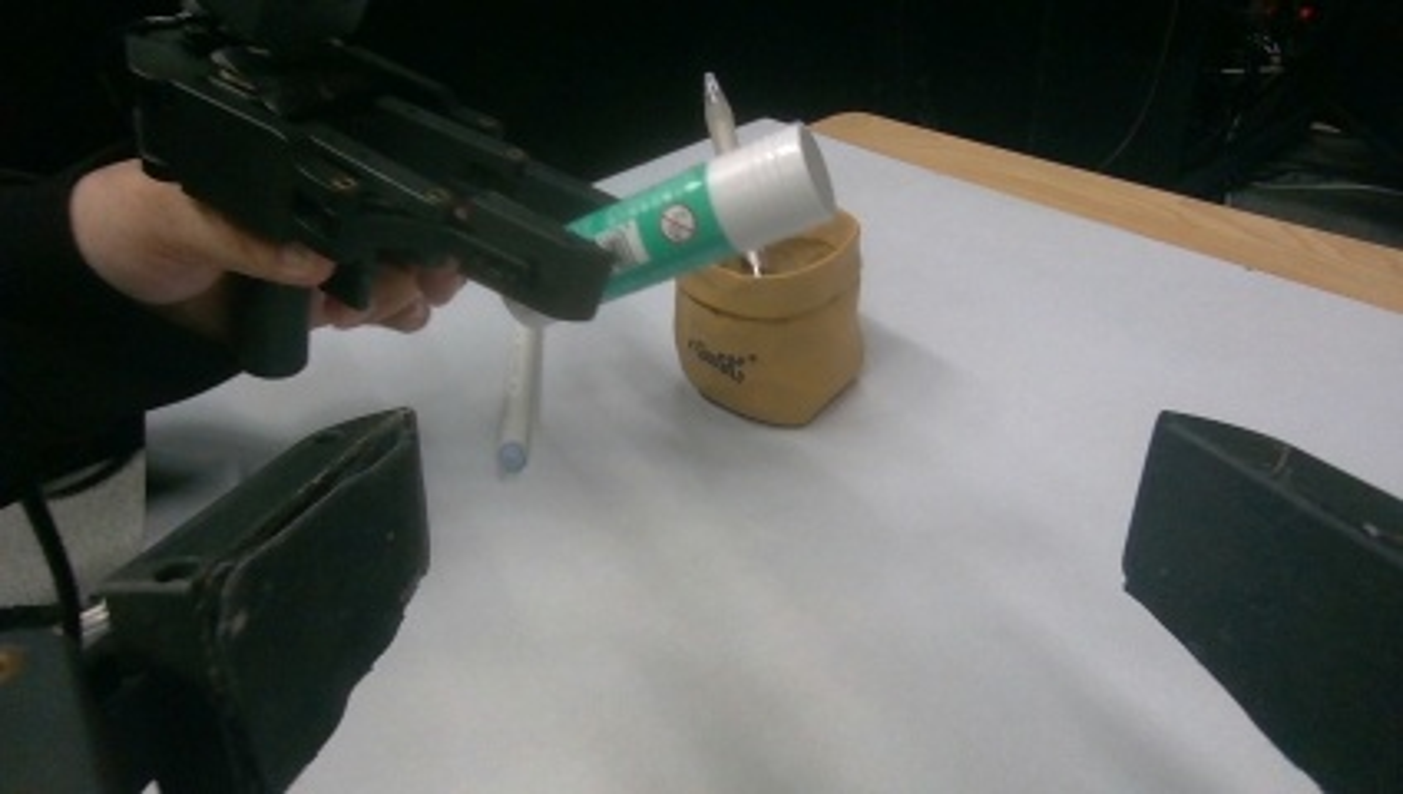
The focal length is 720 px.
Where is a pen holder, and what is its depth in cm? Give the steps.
Position in the image: (766, 329)
Edge pixels: (675, 323), (857, 318)
Size in pixels = sqrt((857 - 675)^2 + (323 - 318)^2) = 182 px
Real size: about 7.7 cm
Depth = focal length * real size / size in pixels = 720 * 7.7 / 182 = 30.5 cm
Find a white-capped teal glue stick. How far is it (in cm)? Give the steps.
Position in the image: (752, 196)
Edge pixels: (687, 169), (723, 257)
Size in pixels = sqrt((723 - 687)^2 + (257 - 169)^2) = 95 px
Real size: about 2.4 cm
Depth = focal length * real size / size in pixels = 720 * 2.4 / 95 = 18.2 cm
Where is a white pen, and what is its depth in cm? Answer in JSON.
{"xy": [713, 97], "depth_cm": 31.2}
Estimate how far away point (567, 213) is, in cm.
21.9
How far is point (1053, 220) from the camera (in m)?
0.42
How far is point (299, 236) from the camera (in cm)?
18.3
